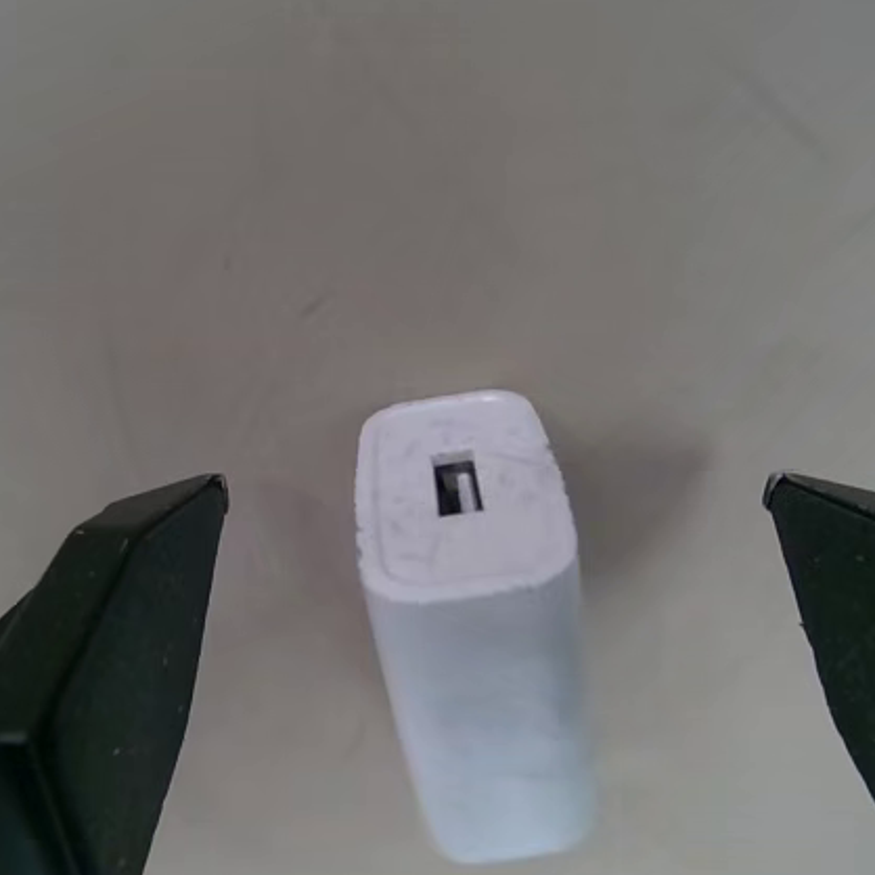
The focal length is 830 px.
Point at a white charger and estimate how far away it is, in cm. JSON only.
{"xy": [482, 649], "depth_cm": 8.5}
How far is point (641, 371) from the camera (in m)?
0.107
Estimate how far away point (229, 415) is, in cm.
10.6
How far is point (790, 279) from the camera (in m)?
0.102
